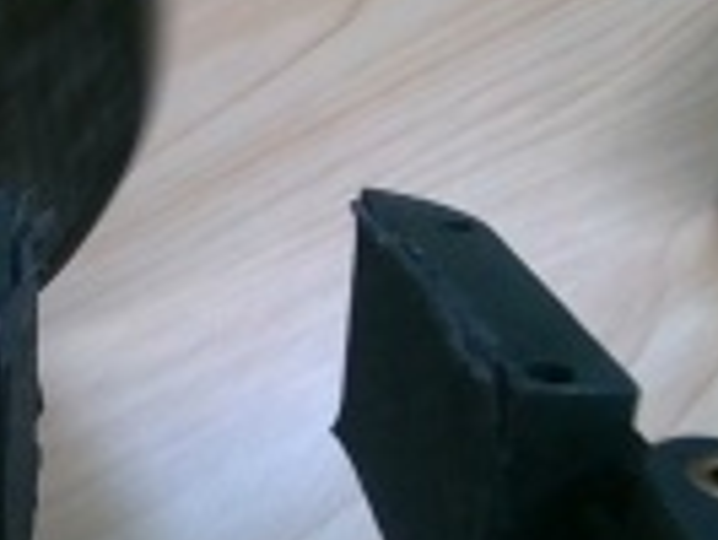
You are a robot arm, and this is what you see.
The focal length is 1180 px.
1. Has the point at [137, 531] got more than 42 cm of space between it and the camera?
No.
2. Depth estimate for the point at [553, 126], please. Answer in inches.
11.0 in, roughly.
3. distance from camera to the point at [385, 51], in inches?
The point at [385, 51] sits about 11.4 in away.
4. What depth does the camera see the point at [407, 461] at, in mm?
I'd say 96 mm.
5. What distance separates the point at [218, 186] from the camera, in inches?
About 10.2 in.
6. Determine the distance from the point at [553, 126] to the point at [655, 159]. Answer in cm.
approx 2.2 cm
